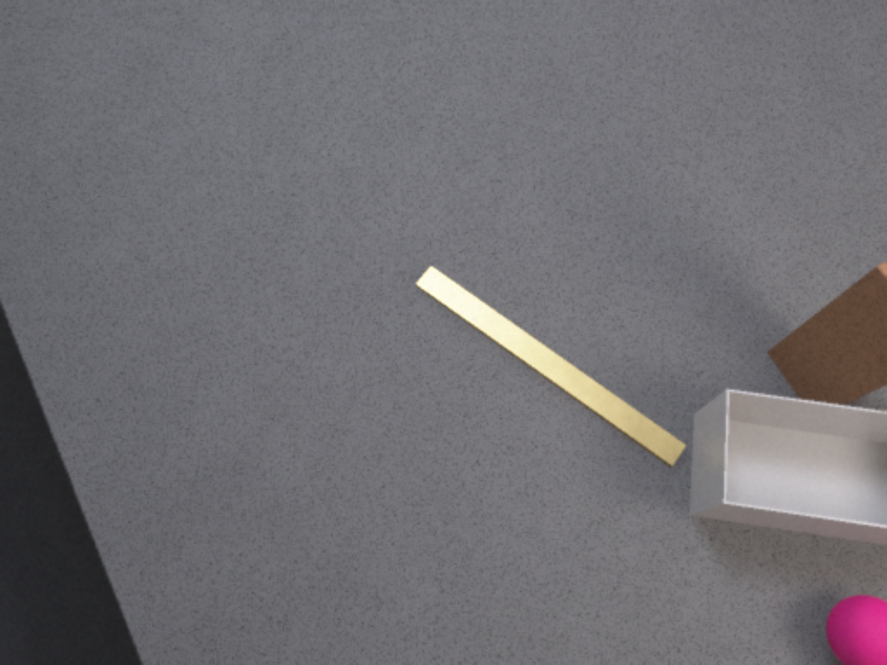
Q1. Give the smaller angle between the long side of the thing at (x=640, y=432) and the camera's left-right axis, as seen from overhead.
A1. 37 deg

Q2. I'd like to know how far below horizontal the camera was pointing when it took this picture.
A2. 71 deg

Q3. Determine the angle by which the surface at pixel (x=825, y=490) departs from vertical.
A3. 90 deg

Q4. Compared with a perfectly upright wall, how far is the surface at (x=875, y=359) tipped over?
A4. 0 deg

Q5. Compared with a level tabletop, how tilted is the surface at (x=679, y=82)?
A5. 0 deg

